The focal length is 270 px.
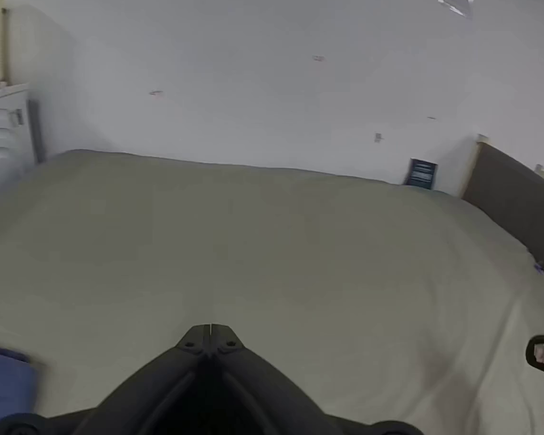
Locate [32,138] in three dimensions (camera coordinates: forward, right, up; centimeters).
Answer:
(88.5, -110.1, 38.5)

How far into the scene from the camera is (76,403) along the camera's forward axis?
0.23 m

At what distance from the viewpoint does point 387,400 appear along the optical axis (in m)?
0.34

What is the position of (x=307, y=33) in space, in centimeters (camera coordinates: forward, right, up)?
(90.8, 17.2, 71.5)

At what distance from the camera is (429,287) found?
0.59 m

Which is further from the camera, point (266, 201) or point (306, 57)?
point (306, 57)

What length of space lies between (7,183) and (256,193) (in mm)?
1007

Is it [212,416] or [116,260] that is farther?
[116,260]

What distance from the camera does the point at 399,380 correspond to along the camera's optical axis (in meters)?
0.37

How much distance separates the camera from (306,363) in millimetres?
382

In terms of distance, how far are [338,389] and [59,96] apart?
56.63 inches

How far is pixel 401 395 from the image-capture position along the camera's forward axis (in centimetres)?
34.8

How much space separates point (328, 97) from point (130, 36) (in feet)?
2.78

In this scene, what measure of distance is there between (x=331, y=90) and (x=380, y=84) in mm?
229

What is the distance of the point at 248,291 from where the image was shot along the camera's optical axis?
489 mm

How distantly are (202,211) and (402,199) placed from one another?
79.2 cm

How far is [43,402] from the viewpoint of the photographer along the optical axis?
211mm

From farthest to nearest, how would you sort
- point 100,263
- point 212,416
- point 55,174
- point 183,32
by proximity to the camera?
1. point 183,32
2. point 55,174
3. point 100,263
4. point 212,416

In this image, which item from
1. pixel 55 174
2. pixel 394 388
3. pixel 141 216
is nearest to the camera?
pixel 394 388

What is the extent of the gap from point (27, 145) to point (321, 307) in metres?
1.29

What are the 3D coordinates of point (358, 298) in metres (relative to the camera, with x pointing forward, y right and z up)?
(0.524, 0.179, -0.162)

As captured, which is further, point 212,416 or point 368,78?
point 368,78

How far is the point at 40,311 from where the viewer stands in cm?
32.5
